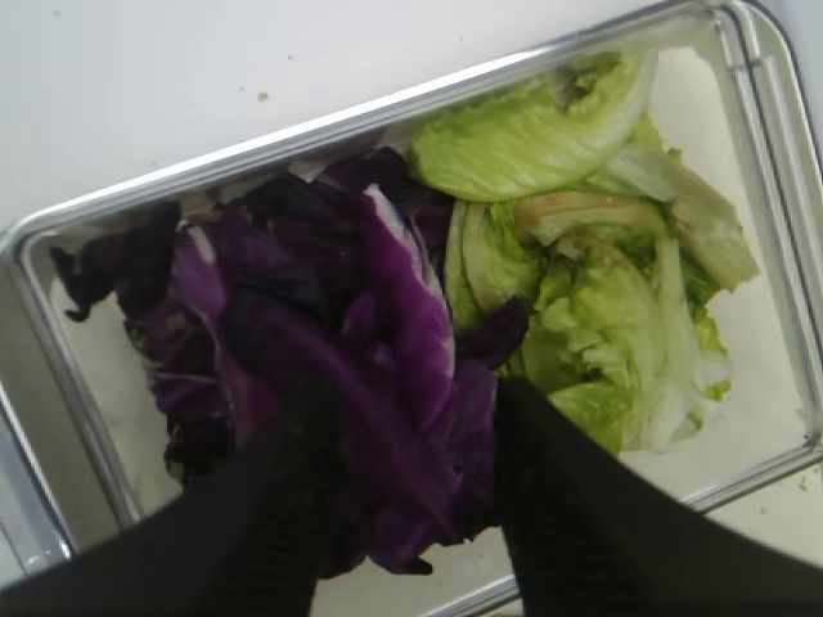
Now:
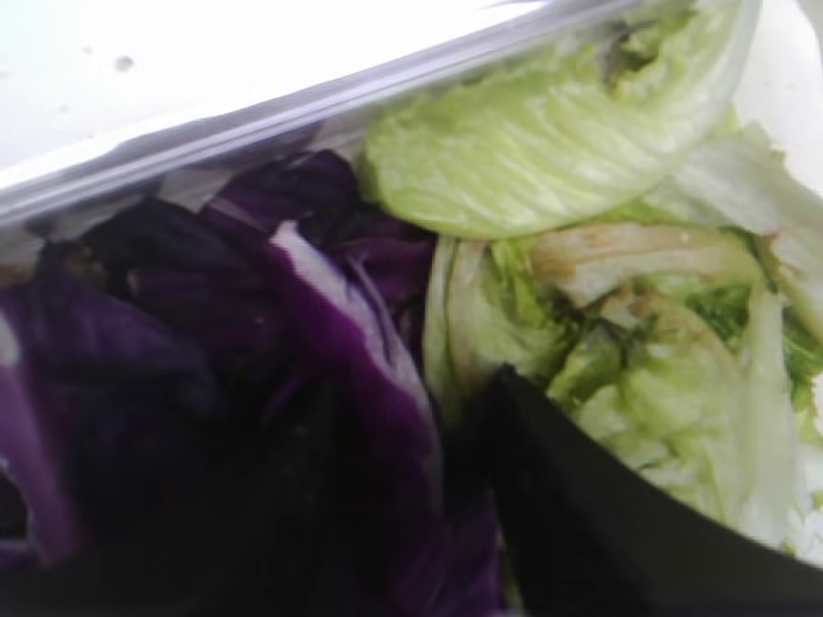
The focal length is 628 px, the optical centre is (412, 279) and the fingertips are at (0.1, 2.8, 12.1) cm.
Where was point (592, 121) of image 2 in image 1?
[551, 129]
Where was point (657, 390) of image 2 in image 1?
[594, 299]
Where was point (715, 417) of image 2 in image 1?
[632, 316]
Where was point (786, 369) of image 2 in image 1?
[684, 290]
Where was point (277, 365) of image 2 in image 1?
[354, 282]
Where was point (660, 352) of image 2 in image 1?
[594, 273]
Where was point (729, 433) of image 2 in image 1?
[643, 328]
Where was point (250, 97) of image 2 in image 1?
[342, 114]
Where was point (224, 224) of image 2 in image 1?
[325, 190]
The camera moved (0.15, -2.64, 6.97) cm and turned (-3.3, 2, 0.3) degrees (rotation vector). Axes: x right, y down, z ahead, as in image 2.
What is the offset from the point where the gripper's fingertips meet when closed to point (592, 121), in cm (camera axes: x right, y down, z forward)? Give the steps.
Same point in image 1: (551, 129)
Lens distortion: small
Corrected for the turn = (551, 129) rotated by (3.3, -2, -0.3) degrees = (529, 91)
Shift in x = 529 - 592 = -63 px
Pixels from centre = 529 - 412 = 117 px
Depth = (focal length * move right - pixels from centre * move ahead) / shift = (628 * 0.15 - 117 * 6.97) / (-63) = (94.2 - 815.49) / (-63) = -721.29 / (-63) = 11.4 cm
Right of the camera = (x - centre x) * depth / focal length = (592 - 412) * 11.4 / 628 = 3.3 cm
Down from the camera = (y - centre y) * depth / focal length = (121 - 279) * 11.4 / 628 = -2.9 cm
From the fingertips = (right, down, depth) - fingertips = (3.3, -2.9, 11.4) - (0.1, 2.8, 12.1) = (3.2, -5.7, -0.7) cm
Between the fingers? no
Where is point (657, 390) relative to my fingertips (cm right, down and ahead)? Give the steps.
Same point in image 1: (594, 299)
Lens distortion: small
Corrected for the turn = (594, 299) rotated by (3.3, -2, -0.3) degrees = (570, 262)
Shift in y = 262 - 390 = -128 px
Pixels from centre = 262 - 279 = -17 px
Depth = (focal length * move down - pixels from centre * move ahead) / shift = (628 * (-2.64) - (-17) * 6.97) / (-128) = (-1657.92 - (-118.49)) / (-128) = -1539.43 / (-128) = 12.0 cm
Right of the camera = (x - centre x) * depth / focal length = (657 - 412) * 12.0 / 628 = 4.7 cm
Down from the camera = (y - centre y) * depth / focal length = (390 - 279) * 12.0 / 628 = 2.1 cm
From the fingertips = (right, down, depth) - fingertips = (4.7, 2.1, 12.0) - (0.1, 2.8, 12.1) = (4.6, -0.7, -0.1) cm
Between the fingers? maybe
